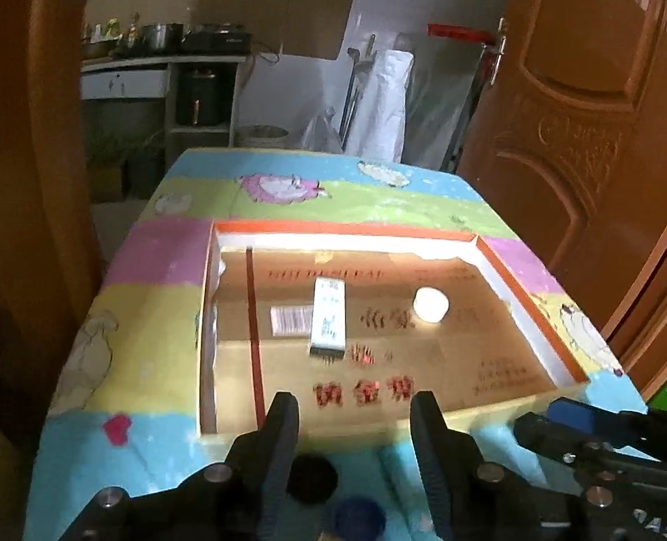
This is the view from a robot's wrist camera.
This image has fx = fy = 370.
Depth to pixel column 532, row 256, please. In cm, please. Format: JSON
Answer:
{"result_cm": 49.0}
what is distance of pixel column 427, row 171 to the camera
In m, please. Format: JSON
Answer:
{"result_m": 0.698}
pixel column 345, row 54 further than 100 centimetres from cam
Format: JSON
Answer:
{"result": true}
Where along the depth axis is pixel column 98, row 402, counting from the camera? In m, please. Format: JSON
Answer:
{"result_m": 0.201}
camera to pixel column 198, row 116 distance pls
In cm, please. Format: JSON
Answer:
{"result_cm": 160.9}
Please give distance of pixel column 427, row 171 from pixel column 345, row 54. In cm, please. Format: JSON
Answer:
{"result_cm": 164.8}
